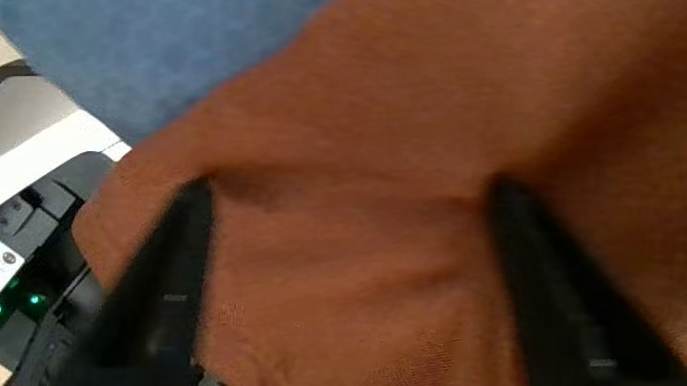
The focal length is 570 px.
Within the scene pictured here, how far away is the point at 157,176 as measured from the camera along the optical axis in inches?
4.45

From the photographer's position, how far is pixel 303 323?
12.6 centimetres

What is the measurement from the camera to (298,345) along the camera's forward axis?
0.416ft

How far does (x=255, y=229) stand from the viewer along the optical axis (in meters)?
0.120

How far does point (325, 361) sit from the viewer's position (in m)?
0.127

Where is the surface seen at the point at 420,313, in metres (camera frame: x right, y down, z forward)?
(0.016, 0.026, 0.123)

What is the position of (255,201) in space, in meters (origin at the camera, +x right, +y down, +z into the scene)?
(-0.018, 0.002, 0.117)

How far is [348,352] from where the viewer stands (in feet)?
0.417

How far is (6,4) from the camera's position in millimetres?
103

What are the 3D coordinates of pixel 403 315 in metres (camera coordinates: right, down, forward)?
(0.013, 0.027, 0.124)

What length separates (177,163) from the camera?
0.112 metres

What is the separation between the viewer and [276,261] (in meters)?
0.122
